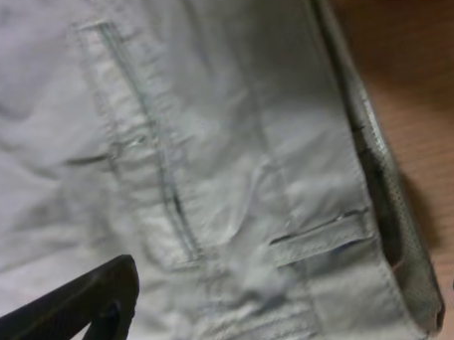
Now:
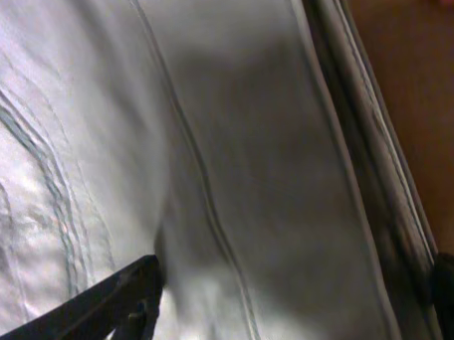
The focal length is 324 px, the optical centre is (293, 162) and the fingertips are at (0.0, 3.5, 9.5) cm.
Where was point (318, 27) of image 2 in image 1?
[316, 13]
